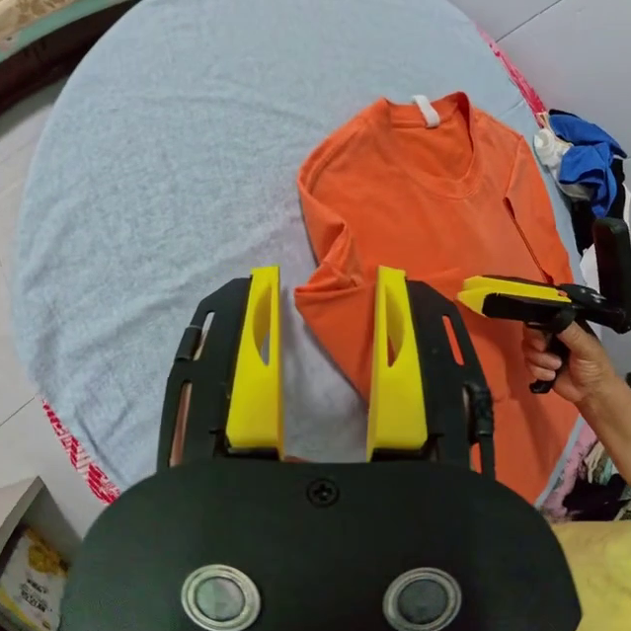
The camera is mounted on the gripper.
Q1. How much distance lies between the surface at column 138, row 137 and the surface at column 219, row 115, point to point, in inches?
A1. 2.9 inches.

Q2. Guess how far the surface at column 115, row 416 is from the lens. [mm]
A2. 171 millimeters.

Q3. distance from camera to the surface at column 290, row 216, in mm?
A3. 226 millimeters.

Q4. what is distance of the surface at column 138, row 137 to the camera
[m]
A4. 0.171 meters.

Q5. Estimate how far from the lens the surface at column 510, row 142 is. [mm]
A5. 397 millimeters.

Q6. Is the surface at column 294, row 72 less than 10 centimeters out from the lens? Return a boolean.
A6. False

